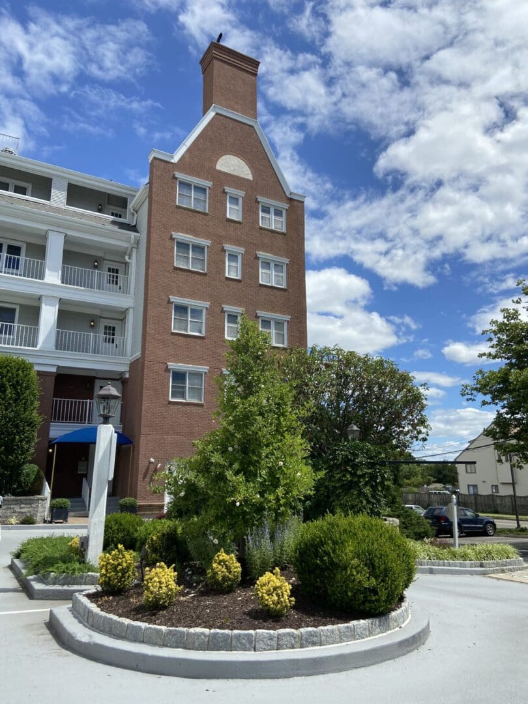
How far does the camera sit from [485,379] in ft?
67.4

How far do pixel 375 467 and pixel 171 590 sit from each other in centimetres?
884

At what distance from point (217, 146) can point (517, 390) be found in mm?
18266

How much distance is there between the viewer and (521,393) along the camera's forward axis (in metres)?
18.8

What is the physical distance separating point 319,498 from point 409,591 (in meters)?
4.77

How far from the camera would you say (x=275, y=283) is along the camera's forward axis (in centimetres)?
2745

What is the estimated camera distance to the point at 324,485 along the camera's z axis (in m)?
14.2

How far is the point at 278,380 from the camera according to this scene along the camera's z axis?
9.30m

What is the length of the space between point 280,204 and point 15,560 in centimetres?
2225

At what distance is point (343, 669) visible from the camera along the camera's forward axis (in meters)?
5.33

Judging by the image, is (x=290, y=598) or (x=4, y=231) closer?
(x=290, y=598)

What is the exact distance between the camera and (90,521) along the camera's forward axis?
29.9 ft

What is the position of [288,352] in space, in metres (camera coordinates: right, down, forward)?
(1.02, 0.04, 22.06)

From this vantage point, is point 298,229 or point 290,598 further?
point 298,229

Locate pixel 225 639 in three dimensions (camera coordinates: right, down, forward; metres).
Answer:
(-0.39, 2.94, 5.43)

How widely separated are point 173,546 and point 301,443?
2.65 meters

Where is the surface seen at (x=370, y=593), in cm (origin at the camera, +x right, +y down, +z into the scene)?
(124, 282, 619)

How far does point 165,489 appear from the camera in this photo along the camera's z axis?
8891 mm

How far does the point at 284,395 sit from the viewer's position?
8883 mm

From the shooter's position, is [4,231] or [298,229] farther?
[298,229]

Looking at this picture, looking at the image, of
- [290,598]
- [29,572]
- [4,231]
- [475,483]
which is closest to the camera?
[290,598]

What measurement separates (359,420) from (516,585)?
9.04 meters

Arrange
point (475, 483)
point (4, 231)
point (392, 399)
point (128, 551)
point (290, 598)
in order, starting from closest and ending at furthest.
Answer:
point (290, 598) → point (128, 551) → point (392, 399) → point (4, 231) → point (475, 483)
